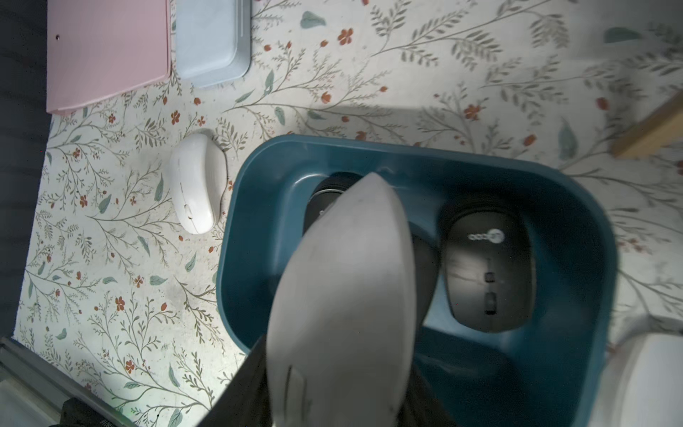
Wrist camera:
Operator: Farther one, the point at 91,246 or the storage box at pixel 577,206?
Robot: The point at 91,246.
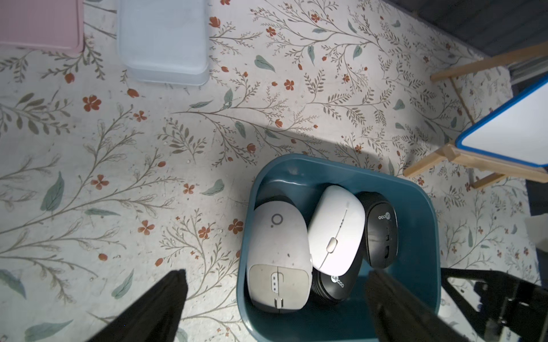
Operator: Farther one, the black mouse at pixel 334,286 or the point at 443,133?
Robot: The point at 443,133.
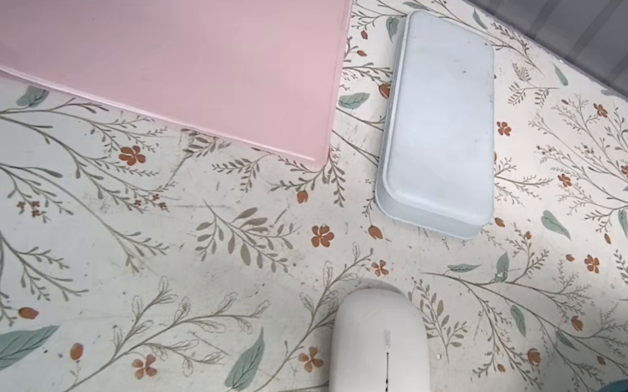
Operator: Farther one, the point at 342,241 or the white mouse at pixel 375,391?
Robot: The point at 342,241.
